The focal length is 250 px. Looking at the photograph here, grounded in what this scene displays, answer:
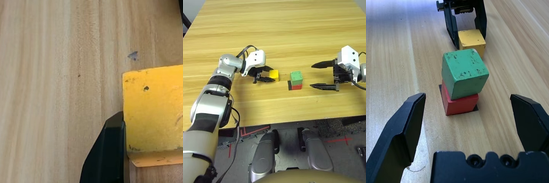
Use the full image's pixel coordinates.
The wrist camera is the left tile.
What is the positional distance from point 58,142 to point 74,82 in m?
0.040

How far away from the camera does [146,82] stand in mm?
111

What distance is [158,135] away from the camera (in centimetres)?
9.8

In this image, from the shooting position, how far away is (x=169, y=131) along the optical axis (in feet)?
0.319

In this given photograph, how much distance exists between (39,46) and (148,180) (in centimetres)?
12.2

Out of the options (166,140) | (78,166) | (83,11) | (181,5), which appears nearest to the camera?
(166,140)

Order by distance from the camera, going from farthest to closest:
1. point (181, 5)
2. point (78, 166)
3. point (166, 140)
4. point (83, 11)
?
point (83, 11)
point (181, 5)
point (78, 166)
point (166, 140)

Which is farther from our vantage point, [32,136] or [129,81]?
[32,136]

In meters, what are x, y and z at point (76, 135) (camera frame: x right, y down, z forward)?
(-0.009, 0.027, 0.155)

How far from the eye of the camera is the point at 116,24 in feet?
0.590

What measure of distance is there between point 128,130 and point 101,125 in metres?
0.049

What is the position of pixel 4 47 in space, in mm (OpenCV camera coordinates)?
(-64, -33, 204)

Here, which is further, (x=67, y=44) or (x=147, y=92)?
(x=67, y=44)

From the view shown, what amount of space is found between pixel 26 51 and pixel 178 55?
0.359 feet

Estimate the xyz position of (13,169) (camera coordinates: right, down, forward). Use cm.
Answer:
(-4.7, 4.7, 15.9)

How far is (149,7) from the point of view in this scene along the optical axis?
0.579ft

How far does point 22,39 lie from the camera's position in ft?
0.664

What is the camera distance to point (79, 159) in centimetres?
14.7

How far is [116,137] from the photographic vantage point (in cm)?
9.6

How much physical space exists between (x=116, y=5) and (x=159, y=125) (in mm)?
116

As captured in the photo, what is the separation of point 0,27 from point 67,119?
10.3cm

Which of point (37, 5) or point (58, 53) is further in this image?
point (37, 5)

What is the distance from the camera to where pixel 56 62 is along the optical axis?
18.3 centimetres
